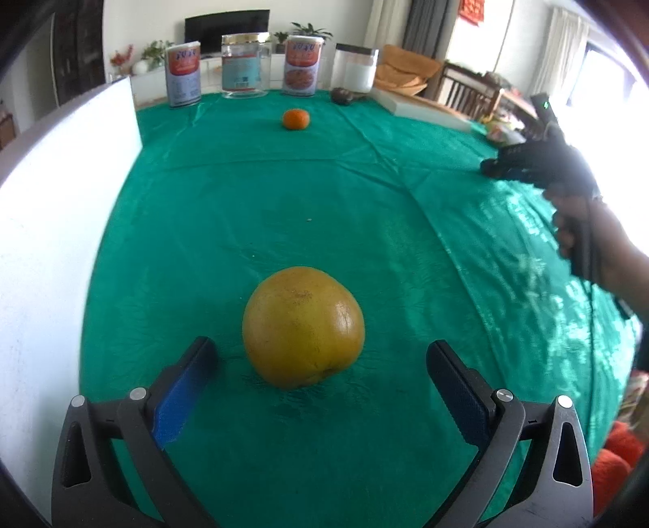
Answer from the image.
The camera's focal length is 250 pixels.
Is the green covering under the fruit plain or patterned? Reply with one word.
Plain
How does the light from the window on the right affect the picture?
It's so bright that the area around the window is washed out to white.
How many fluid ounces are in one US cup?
8 fluid ounces
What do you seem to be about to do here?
Pick up the round fruit
Estimate the camera's range to the point at x=172, y=93. I need it in inches.
about 11.4 inches
what depth is the big yellow fruit at x=304, y=327 at
I need it in inches.
about 3.3 inches
For this image, determine the depth of the point at x=235, y=69. I need it in inches.
about 11.9 inches
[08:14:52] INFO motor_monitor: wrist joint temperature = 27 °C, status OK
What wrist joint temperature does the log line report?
The log line reports a wrist joint temperature of 27 °C.
